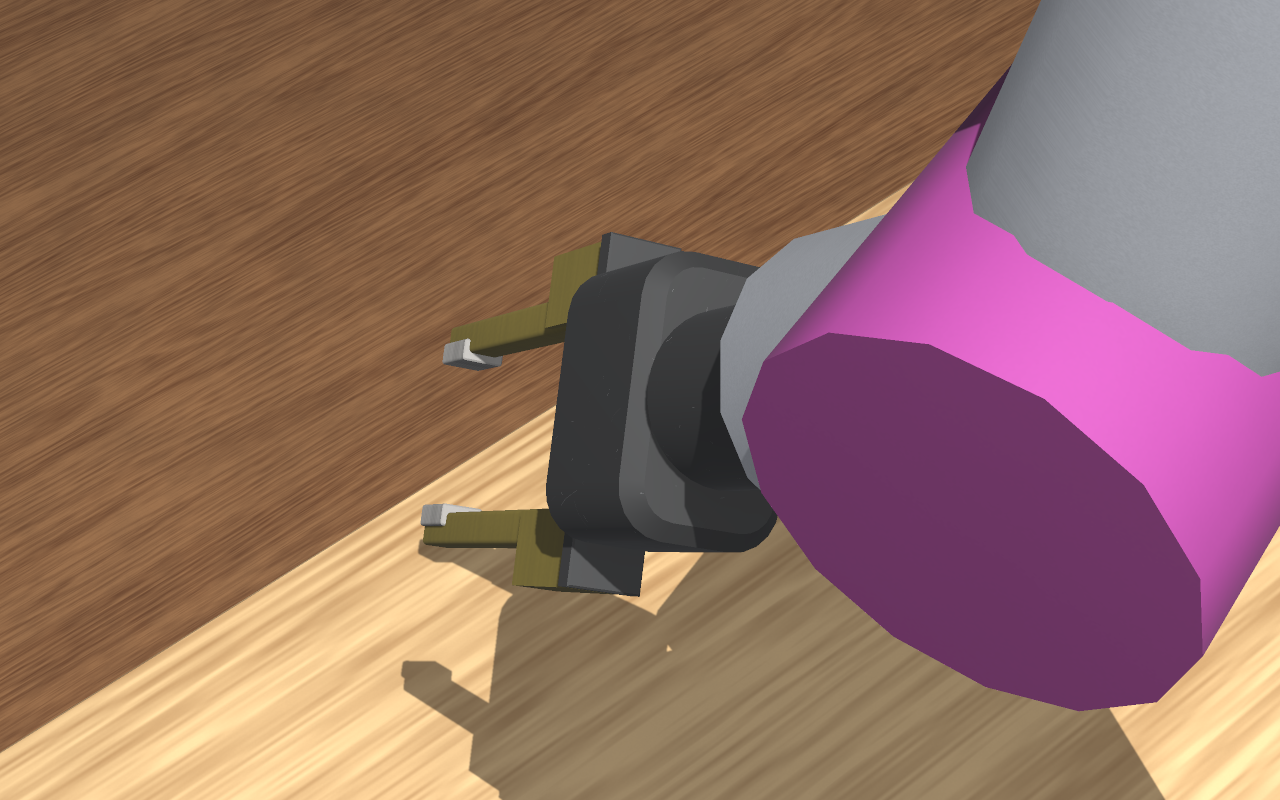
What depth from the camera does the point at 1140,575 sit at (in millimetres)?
273

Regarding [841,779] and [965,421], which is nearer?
[965,421]

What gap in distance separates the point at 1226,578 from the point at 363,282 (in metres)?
1.587

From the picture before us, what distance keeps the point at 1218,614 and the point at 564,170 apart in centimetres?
165.1

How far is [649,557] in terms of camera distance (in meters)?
0.808

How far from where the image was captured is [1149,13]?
0.803 feet

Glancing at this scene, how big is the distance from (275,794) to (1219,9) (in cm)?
59.0

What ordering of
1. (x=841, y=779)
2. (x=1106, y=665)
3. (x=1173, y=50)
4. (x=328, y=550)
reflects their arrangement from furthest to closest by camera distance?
(x=328, y=550), (x=841, y=779), (x=1106, y=665), (x=1173, y=50)

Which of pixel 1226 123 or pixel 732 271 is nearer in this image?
pixel 1226 123

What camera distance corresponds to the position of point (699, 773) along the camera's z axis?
0.743 m

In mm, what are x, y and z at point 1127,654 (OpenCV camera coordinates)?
(75, 39, 289)

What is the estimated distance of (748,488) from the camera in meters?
0.405

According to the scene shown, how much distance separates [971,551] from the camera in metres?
0.295

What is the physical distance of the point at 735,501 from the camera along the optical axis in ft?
1.387

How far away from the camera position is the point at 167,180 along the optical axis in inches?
75.57

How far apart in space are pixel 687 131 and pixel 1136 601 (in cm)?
167.7

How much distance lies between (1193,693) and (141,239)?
1.353 metres

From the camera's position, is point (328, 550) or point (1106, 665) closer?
point (1106, 665)

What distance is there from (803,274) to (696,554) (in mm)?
469

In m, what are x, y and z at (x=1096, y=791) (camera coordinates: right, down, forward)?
(0.177, 0.152, 0.729)

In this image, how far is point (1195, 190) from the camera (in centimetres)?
25.3

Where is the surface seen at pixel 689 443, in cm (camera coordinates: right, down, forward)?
(1.0, 0.9, 40.0)

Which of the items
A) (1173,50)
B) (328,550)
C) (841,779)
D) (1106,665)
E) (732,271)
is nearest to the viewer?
(1173,50)
